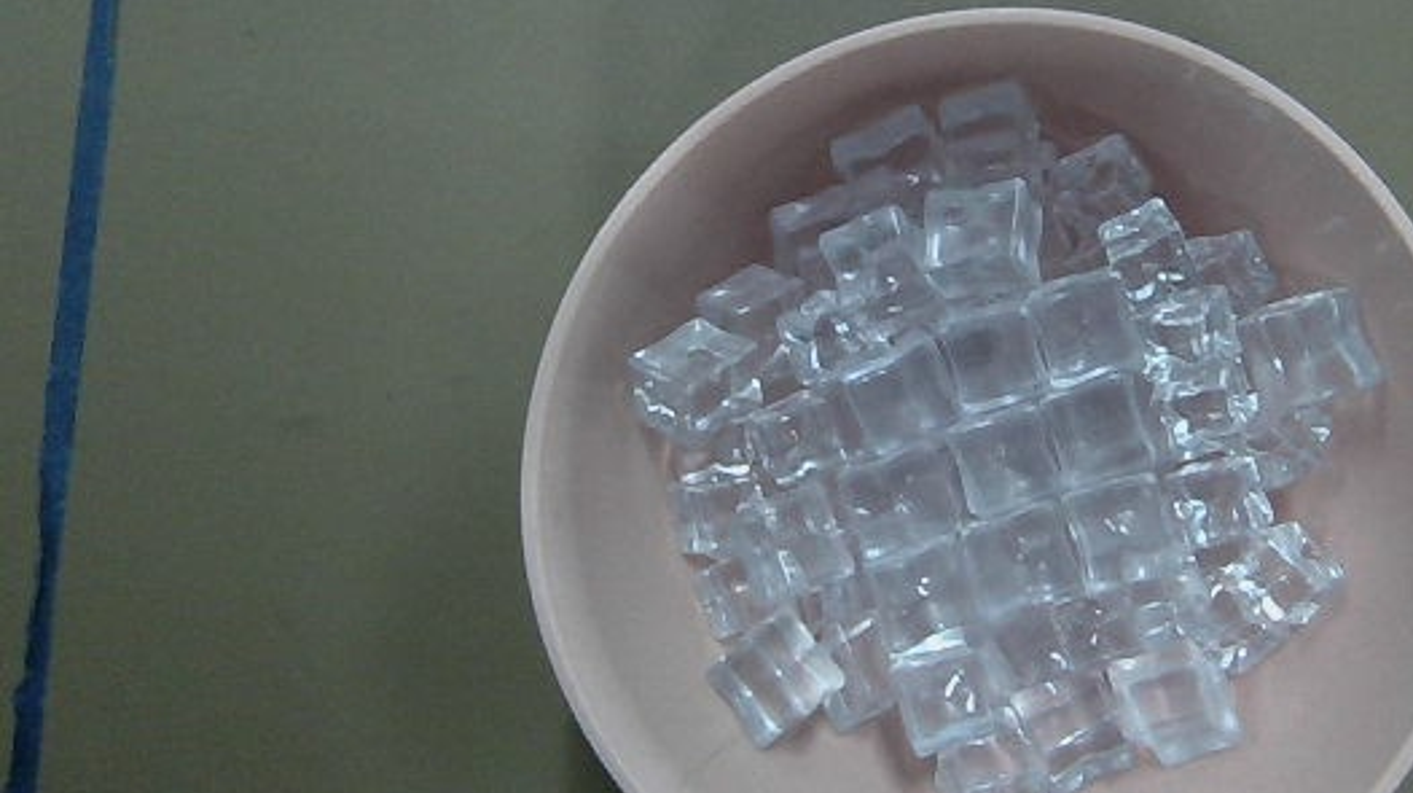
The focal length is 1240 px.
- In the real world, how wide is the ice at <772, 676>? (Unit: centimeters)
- 2.5cm
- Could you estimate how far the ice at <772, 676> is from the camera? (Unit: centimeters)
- 30.9cm
